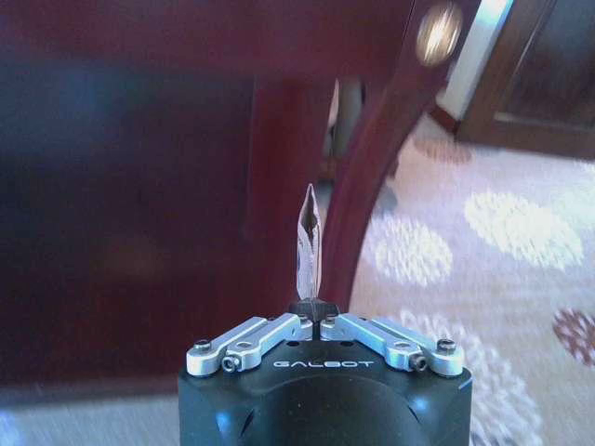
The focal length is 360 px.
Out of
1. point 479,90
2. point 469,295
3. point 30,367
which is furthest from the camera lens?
point 479,90

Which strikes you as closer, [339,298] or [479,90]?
[339,298]

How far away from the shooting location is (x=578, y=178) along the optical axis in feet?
5.878

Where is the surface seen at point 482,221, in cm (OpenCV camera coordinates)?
(72.3, -1.5, 137.6)

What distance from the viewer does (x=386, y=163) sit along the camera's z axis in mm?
506

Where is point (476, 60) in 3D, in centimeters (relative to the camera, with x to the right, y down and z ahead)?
(91.6, -82.4, 180.0)

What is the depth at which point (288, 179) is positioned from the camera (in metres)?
0.921

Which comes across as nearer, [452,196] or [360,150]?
[360,150]

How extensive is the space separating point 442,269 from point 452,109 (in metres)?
1.218

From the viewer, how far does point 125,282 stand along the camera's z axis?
29.71 inches

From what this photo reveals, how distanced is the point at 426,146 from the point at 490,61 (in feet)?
1.547

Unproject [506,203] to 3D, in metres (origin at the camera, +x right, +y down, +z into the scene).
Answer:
(0.888, -0.091, 1.504)

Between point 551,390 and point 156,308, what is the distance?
3.151 feet

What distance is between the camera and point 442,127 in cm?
202.5

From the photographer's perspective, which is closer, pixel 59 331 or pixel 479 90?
pixel 59 331

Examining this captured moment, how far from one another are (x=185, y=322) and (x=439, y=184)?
1204mm

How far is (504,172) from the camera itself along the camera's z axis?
5.639ft

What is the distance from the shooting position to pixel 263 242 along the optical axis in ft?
3.298

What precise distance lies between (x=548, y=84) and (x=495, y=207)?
2.556ft

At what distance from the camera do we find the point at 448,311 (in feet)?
3.331

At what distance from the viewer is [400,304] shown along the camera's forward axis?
39.76 inches

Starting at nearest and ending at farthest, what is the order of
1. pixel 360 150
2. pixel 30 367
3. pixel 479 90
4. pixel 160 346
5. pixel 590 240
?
1. pixel 360 150
2. pixel 30 367
3. pixel 160 346
4. pixel 590 240
5. pixel 479 90

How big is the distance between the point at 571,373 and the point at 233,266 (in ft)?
2.968
